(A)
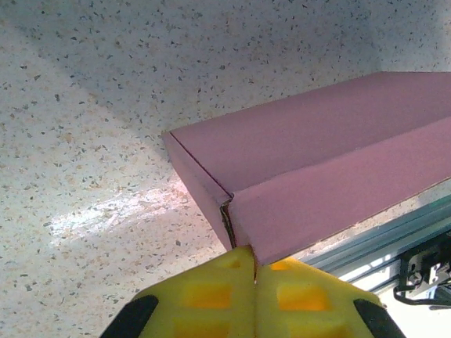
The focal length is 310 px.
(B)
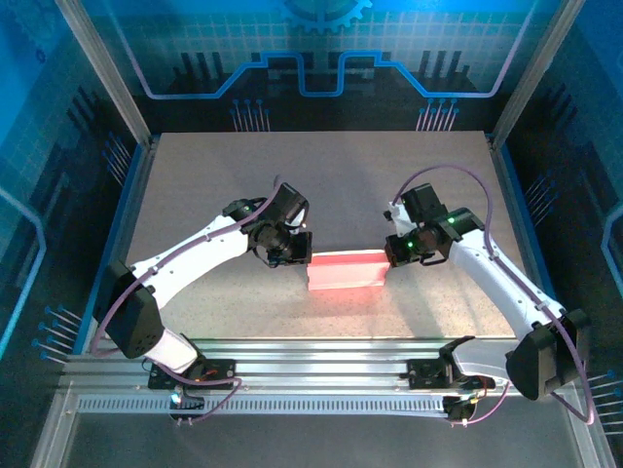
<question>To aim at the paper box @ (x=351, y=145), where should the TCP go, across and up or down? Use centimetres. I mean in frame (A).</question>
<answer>Right by 3.8 cm; up by 2.1 cm.</answer>
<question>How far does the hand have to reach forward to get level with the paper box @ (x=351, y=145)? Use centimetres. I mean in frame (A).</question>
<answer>4.2 cm.</answer>
